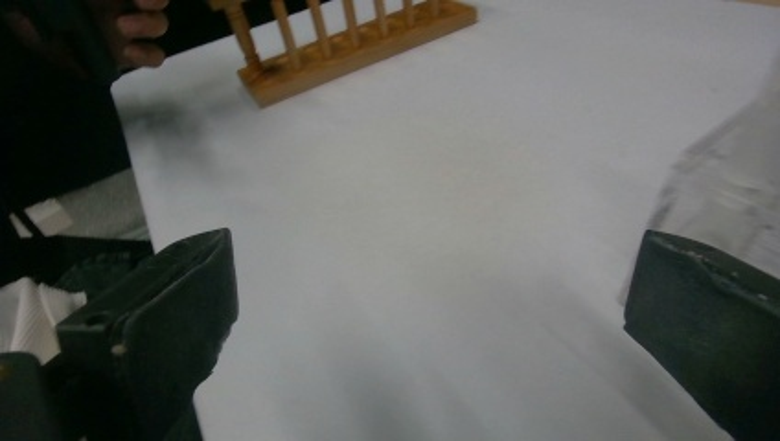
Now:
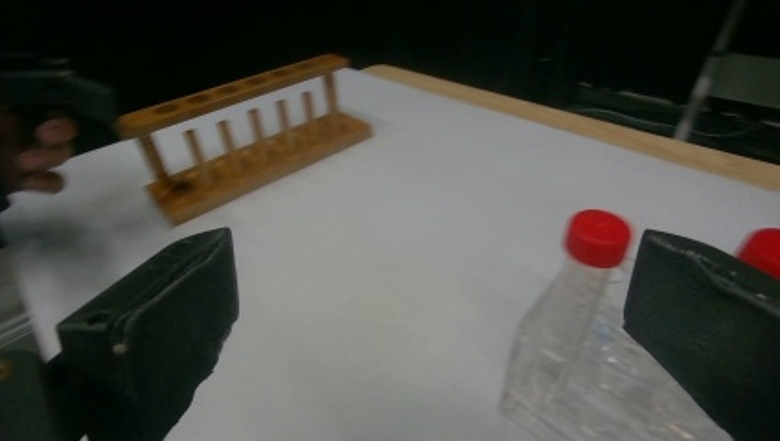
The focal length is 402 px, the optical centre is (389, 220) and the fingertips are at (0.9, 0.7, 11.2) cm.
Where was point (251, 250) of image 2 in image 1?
[337, 136]
